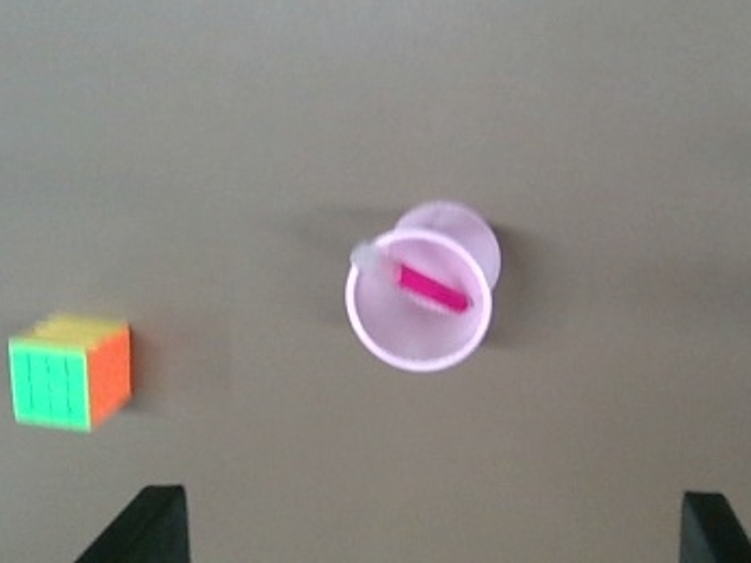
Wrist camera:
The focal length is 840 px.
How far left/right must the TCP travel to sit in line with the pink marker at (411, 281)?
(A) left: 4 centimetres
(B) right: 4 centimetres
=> (A) left: 4 centimetres
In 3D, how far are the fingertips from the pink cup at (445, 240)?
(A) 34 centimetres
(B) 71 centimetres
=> (A) 34 centimetres
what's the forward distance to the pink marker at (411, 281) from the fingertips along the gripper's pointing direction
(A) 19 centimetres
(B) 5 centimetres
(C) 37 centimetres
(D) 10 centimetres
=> (C) 37 centimetres
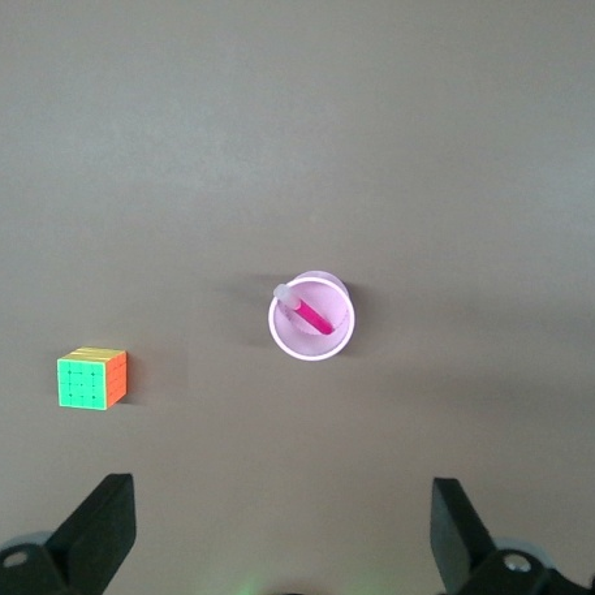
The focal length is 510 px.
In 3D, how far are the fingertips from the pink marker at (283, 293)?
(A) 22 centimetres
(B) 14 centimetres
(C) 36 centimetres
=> (C) 36 centimetres
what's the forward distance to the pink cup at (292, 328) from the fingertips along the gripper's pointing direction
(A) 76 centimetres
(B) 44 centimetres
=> (B) 44 centimetres
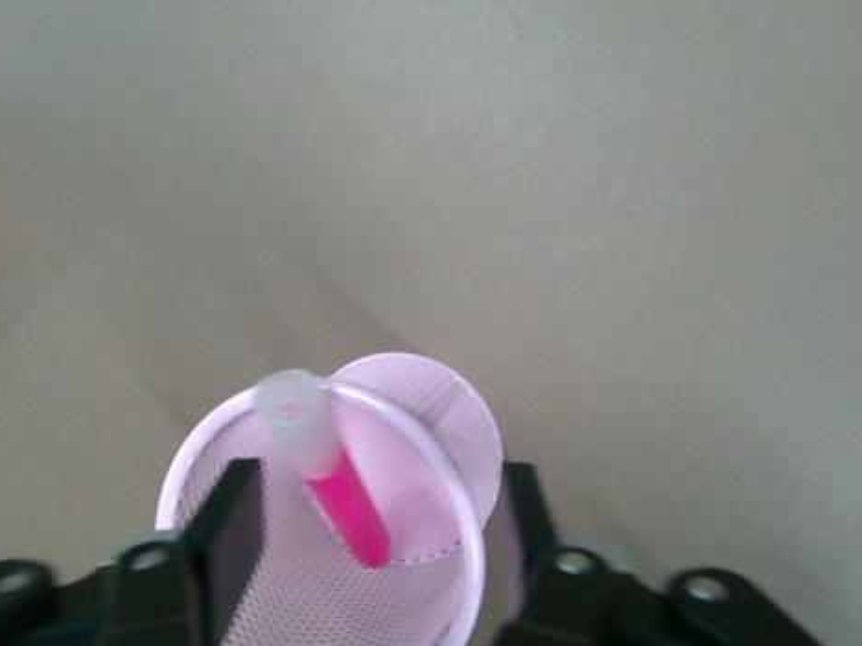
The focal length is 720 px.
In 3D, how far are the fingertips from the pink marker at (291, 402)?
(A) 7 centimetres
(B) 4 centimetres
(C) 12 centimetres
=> (B) 4 centimetres
